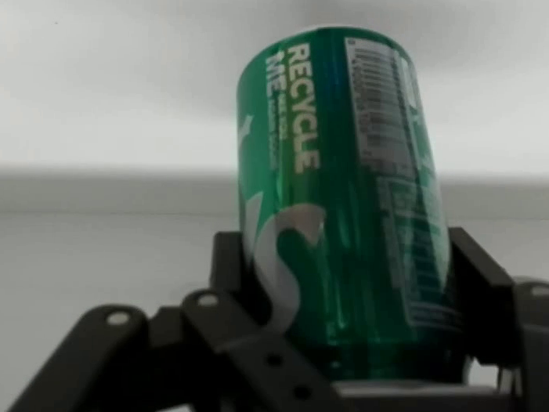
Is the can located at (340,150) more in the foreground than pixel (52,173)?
Yes

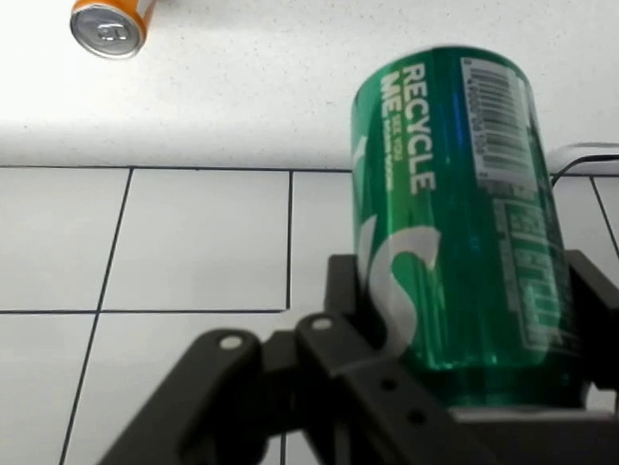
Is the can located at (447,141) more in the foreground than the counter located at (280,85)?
Yes

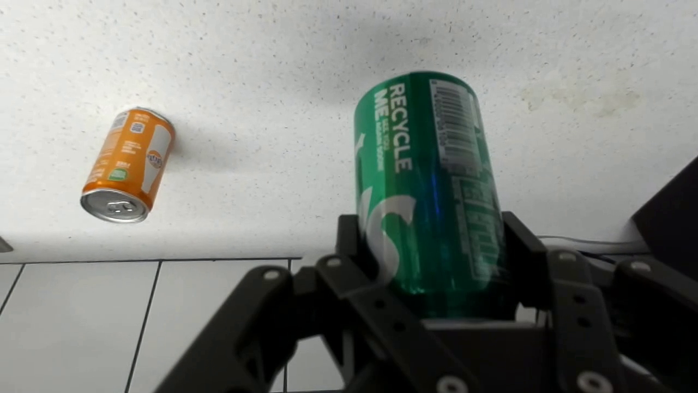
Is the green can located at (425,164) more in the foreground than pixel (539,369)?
No

